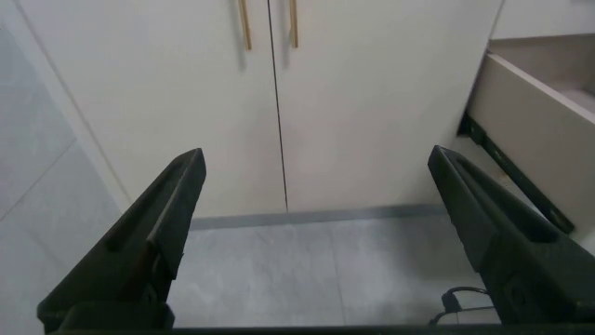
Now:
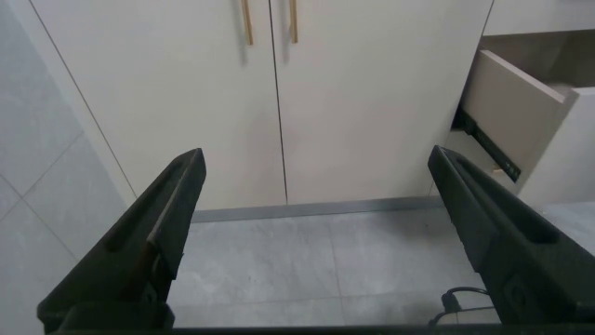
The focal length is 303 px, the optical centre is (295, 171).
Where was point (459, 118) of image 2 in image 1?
[465, 125]
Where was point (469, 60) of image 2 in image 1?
[476, 65]
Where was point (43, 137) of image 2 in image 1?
[33, 145]
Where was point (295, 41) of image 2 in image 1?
[295, 46]
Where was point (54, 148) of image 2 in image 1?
[45, 156]
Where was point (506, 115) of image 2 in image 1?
[514, 122]
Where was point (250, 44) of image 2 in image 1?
[249, 48]
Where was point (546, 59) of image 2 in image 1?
[553, 62]
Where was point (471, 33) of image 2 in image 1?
[478, 36]
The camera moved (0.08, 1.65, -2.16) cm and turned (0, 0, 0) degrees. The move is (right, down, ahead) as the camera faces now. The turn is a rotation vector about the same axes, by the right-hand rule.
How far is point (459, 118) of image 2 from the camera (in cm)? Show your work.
In image 1: (465, 125)
Lens distortion: small
Without the rotation = (465, 125) rotated by (0, 0, 0) degrees = (465, 125)
Disparity in y = 125 − 118 = 7 px, too small to triangulate
Estimated depth ≈ 71.3 cm
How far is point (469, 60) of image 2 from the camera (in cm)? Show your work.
In image 1: (476, 65)
Lens distortion: small
Without the rotation = (476, 65) rotated by (0, 0, 0) degrees = (476, 65)
Disparity in x = 476 − 469 = 7 px, too small to triangulate
Estimated depth ≈ 61.4 cm
